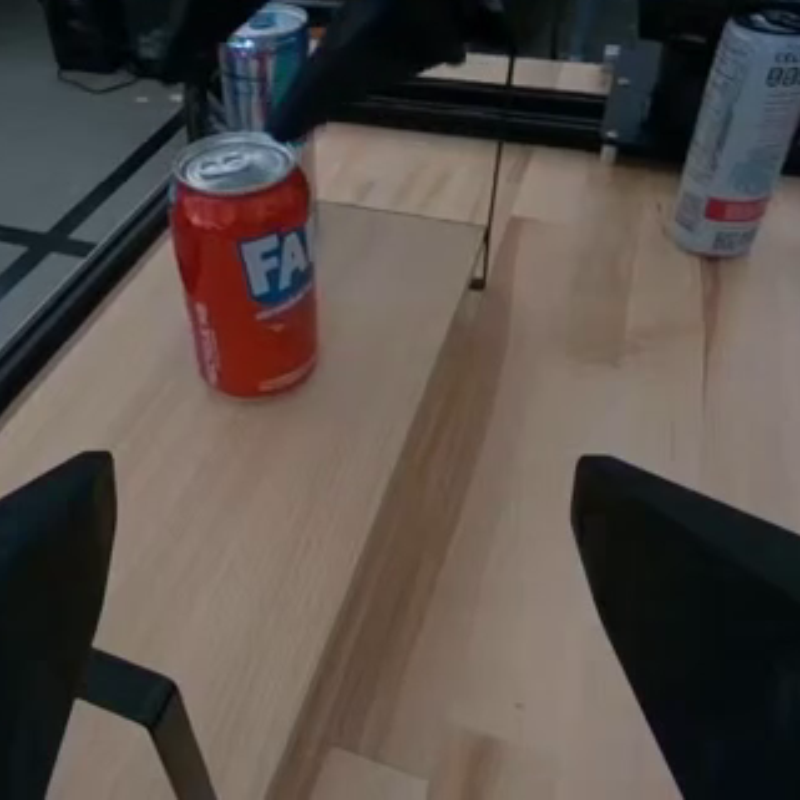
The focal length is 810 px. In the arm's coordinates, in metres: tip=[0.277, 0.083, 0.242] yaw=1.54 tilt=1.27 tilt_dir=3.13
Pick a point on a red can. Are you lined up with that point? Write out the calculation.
Red can: at (240, 205)
Going straight down, the gripper lands: below the picture
Gap right in the picture ≈ -0.038 m
Gap up in the picture ≈ 0.249 m
Picture right, in the arm's axes = (cos(yaw), sin(yaw)) = (cos(1.54), sin(1.54)) = (0.031, 1.000)
Picture up, in the arm's axes = (-sin(yaw), cos(yaw)) = (-1.000, 0.031)
Move = gap right * picture right + gap up * picture up = -0.038 * (0.031, 1.000) + 0.249 * (-1.000, 0.031) = (-0.250, -0.030) m
New position = tip + move = (0.277, 0.083) + (-0.250, -0.030) = (0.027, 0.053) m
Distance to move = sqrt((-0.250)^2 + (-0.030)^2) = 0.252 m
Lined up (within 0.02 m)? 0.252 >= 0.02, so no
